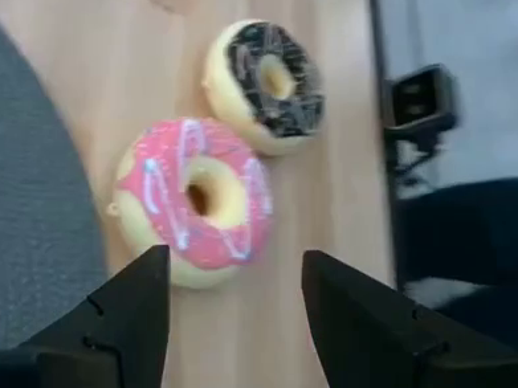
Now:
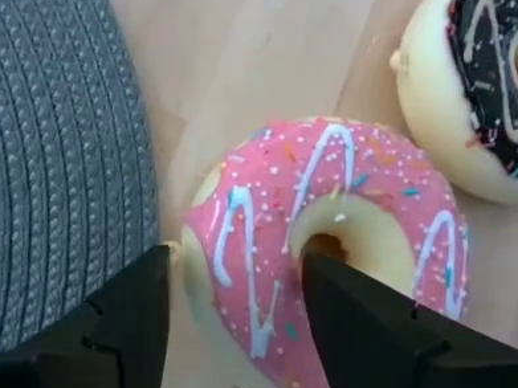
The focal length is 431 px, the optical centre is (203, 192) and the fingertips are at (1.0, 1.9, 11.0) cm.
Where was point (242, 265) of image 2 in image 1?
[161, 201]
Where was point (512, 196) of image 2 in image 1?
[276, 148]
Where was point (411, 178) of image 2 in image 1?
[231, 142]
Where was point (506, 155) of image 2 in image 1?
[271, 125]
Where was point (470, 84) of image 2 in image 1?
[246, 90]
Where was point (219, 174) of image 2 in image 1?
[132, 156]
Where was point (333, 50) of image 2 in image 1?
[165, 79]
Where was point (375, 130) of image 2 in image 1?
[208, 120]
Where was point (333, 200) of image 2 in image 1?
[198, 159]
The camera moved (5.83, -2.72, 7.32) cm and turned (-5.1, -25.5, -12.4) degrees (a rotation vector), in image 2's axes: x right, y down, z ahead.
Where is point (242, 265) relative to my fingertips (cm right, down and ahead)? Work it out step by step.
Match in image 1: (161, 201)
Lens distortion: small
Without the rotation = (161, 201) rotated by (5.1, 25.5, 12.4) degrees = (361, 174)
Parallax in x = 361 - 242 = 119 px
Pixels from centre = 361 - 203 = 158 px
Depth = (focal length × move right - pixels from centre × move ahead) / parallax = (431 × 5.83 - 158 × 7.32) / 119 = (2512.73 - 1156.56) / 119 = 1356.17 / 119 = 11.4 cm
Right of the camera = (x - centre x) × depth / focal length = (242 - 203) × 11.4 / 431 = 1.0 cm
Down from the camera = (y - centre y) × depth / focal length = (265 - 192) × 11.4 / 431 = 1.9 cm
Offset = (right, down, depth) - fingertips = (1.0, 1.9, 11.4) - (1.0, 1.9, 11.0) = (0.0, 0.0, 0.4) cm
Is that point where the fingertips would close? yes
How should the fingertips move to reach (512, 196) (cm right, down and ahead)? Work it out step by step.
Match in image 1: (276, 148)
Lens distortion: small
Without the rotation = (276, 148) rotated by (5.1, 25.5, 12.4) degrees = (523, 140)
Parallax in y = 140 - 196 = -56 px
Pixels from centre = 140 - 192 = -52 px
Depth = (focal length × move down - pixels from centre × move ahead) / parallax = (431 × (-2.72) - (-52) × 7.32) / (-56) = (-1172.32 - (-380.64)) / (-56) = -791.68 / (-56) = 14.1 cm
Right of the camera = (x - centre x) × depth / focal length = (512 - 203) × 14.1 / 431 = 10.1 cm
Down from the camera = (y - centre y) × depth / focal length = (196 - 192) × 14.1 / 431 = 0.1 cm
Offset = (right, down, depth) - fingertips = (10.1, 0.1, 14.1) - (1.0, 1.9, 11.0) = (9.1, -1.8, 3.1) cm
Is that point where the fingertips would close? no
